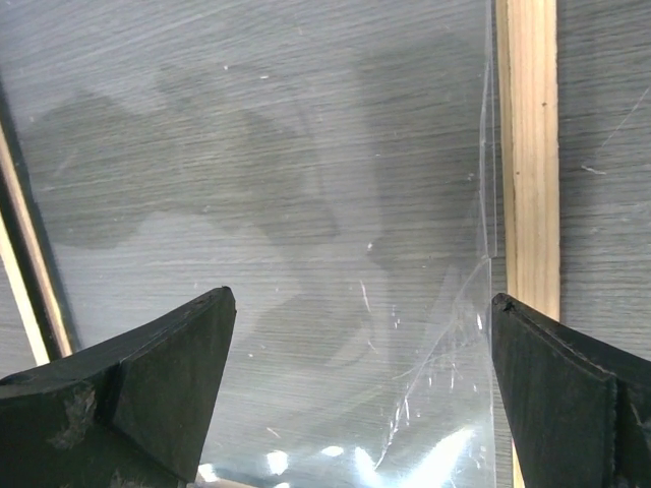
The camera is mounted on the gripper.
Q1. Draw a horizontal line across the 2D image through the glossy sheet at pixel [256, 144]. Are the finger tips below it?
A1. yep

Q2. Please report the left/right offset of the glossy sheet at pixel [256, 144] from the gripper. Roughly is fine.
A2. 5 cm to the left

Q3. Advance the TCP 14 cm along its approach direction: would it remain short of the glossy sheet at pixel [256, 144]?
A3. nope

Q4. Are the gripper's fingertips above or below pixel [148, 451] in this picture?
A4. above

